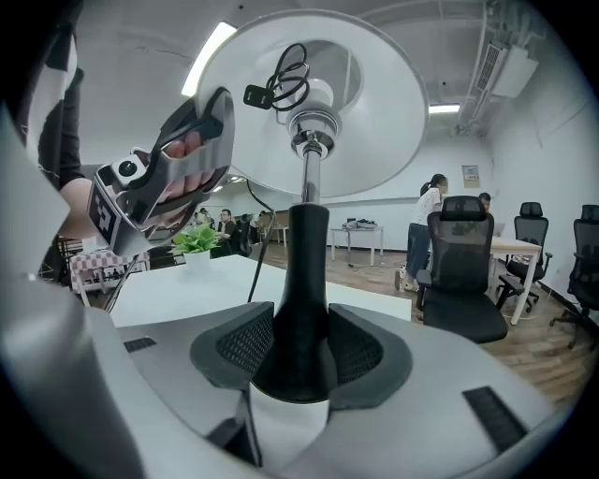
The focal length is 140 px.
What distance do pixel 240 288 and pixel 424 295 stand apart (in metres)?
1.13

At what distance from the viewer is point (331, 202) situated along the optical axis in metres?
4.50

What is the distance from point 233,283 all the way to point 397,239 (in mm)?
4125

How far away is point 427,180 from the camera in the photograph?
269.0cm

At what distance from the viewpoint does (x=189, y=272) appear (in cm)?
52.5

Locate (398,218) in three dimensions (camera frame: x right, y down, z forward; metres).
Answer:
(2.598, -0.439, 3.366)

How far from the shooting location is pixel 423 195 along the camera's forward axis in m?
1.47

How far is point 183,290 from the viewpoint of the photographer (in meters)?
0.37

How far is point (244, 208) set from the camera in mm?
5863

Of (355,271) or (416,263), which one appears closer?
(416,263)

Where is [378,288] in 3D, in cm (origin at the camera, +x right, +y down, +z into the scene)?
(107.0, 75.0, 175.7)

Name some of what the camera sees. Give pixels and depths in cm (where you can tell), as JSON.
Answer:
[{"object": "black stem", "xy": [302, 280]}, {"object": "person", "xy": [422, 224], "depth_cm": 142.3}]

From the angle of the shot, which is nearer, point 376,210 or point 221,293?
point 221,293

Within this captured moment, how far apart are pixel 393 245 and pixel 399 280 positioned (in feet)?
7.47

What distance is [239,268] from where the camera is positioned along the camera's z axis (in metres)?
0.60

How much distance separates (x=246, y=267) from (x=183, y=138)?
0.62 m

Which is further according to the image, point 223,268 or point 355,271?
point 355,271

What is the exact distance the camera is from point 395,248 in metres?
3.48
